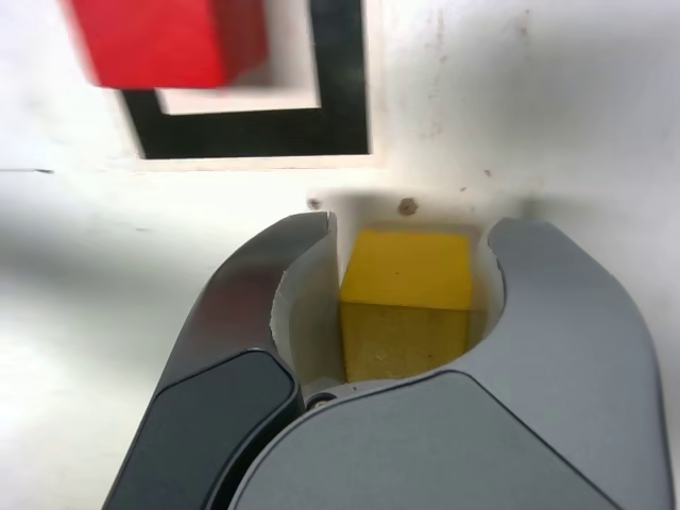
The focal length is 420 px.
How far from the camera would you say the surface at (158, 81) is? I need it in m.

0.111 m

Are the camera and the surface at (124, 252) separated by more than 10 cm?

Yep

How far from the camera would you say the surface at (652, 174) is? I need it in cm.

14.3 cm

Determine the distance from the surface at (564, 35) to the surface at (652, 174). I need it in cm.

5.9 cm

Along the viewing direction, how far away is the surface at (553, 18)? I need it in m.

0.123 m

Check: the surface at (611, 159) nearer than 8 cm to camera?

Nope

